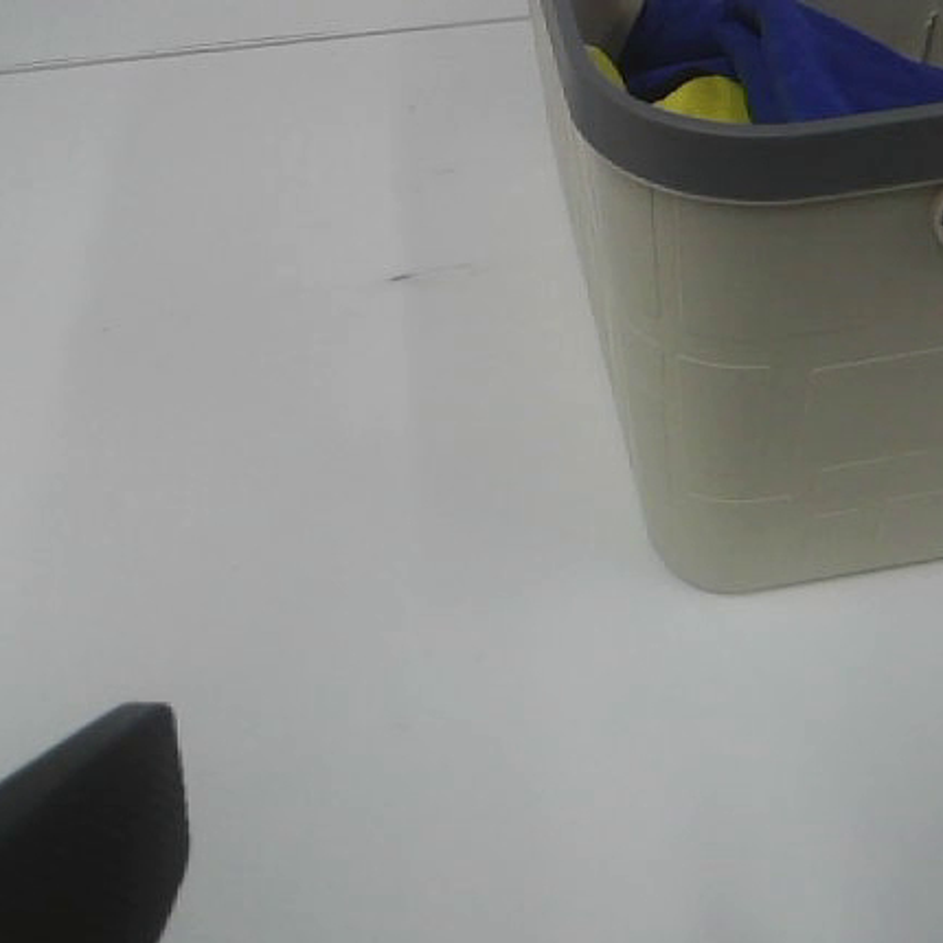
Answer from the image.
Input: The blue towel at 805,66 right of the gripper? Reply YES or NO.
Output: YES
Input: In camera terms, does the TCP go up or down to point at the yellow cloth at 709,97?
Output: up
Input: In the camera on the hand, the blue towel at 805,66 is how much up or down from the gripper center line, in centimeters?
Output: 7.2cm up
Input: With respect to the gripper, is the yellow cloth at 709,97 located on the left or on the right?
Output: right
Input: remaining end effector advance to the blue towel at 805,66, in centimeters?
Output: around 40.3cm
Input: Project the fingertip-to-yellow cloth at 709,97 vector onto the approach axis: how long is it, in centimeters?
Output: around 42.2cm
